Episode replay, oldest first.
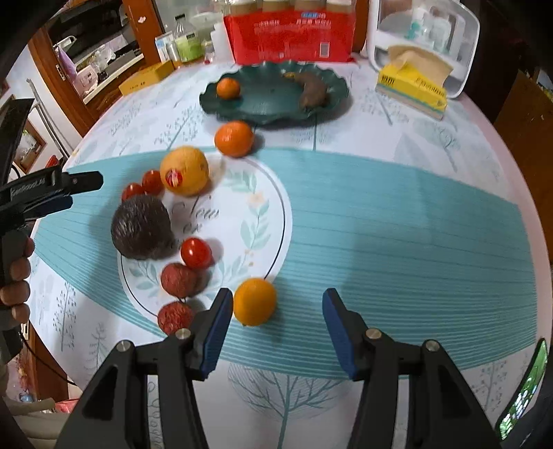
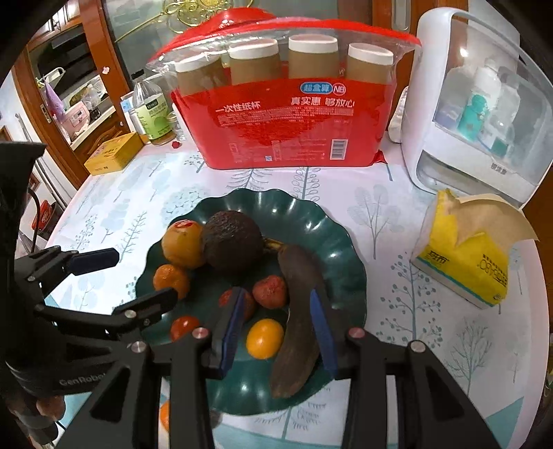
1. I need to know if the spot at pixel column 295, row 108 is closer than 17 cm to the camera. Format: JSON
{"answer": false}
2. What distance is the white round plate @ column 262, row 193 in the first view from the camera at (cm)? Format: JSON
{"answer_cm": 21.1}
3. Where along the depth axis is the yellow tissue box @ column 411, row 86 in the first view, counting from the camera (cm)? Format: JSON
{"answer_cm": 24.0}
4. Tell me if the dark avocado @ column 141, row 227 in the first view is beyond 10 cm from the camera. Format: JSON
{"answer": true}
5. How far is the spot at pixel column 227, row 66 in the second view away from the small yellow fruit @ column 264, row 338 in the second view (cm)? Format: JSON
{"answer_cm": 28.5}
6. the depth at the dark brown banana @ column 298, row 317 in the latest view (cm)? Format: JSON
{"answer_cm": 16.2}
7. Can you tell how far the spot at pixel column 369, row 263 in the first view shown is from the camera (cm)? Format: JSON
{"answer_cm": 17.2}
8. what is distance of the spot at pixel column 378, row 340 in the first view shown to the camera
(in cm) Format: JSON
{"answer_cm": 7.0}
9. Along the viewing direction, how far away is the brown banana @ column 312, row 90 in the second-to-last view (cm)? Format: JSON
{"answer_cm": 23.5}
